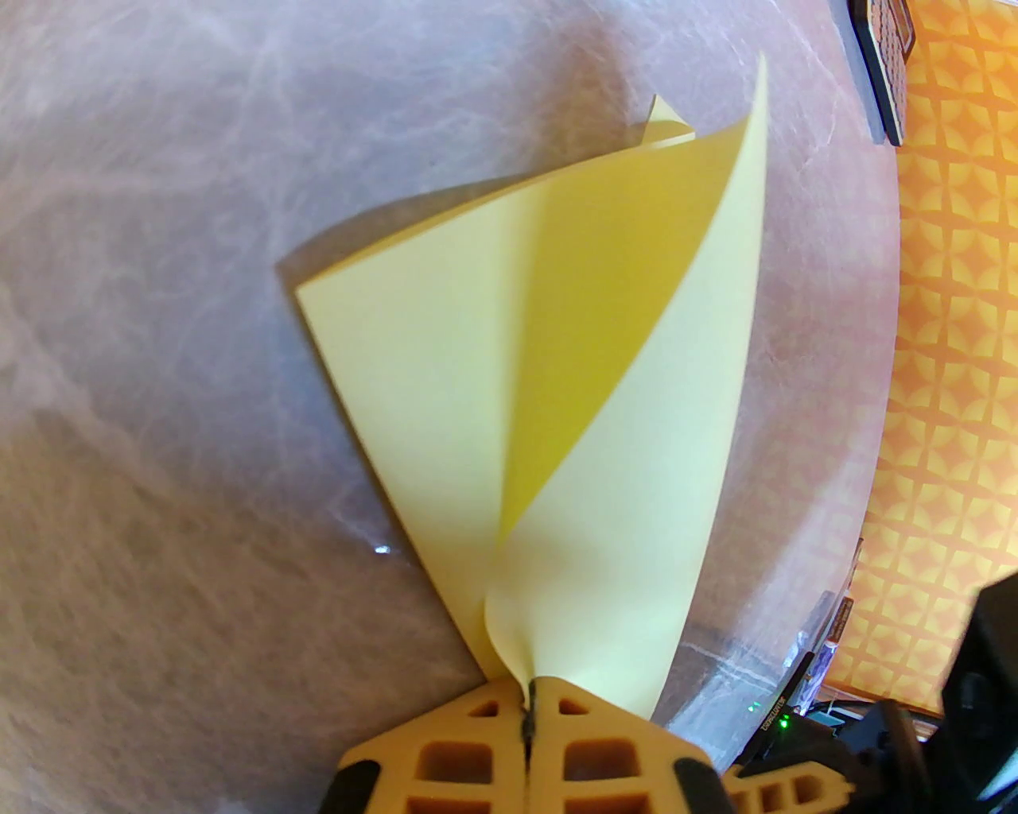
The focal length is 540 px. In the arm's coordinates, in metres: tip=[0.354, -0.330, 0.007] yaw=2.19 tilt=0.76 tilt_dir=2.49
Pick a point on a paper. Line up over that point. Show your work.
Paper: pixel (557, 358)
Spot straight below the gripper: (482, 672)
Error right in the image ≈ 0.009 m
Error up in the image ≈ 0.057 m
Image right, in the arm's axes = (cos(yaw), sin(yaw)) = (cos(2.19), sin(2.19)) = (-0.580, 0.814)
Image up, in the arm's axes = (-sin(yaw), cos(yaw)) = (-0.814, -0.580)
Move = error right · image right + error up · image up = 0.009 · (-0.580, 0.814) + 0.057 · (-0.814, -0.580) = (-0.052, -0.026) m
Goal = tip + move = (0.354, -0.330) + (-0.052, -0.026) = (0.302, -0.356) m
Distance to move = √((-0.052)² + (-0.026)²) = 0.058 m
Already lined up (within 0.02 m)? 0.058 ≥ 0.02, so no
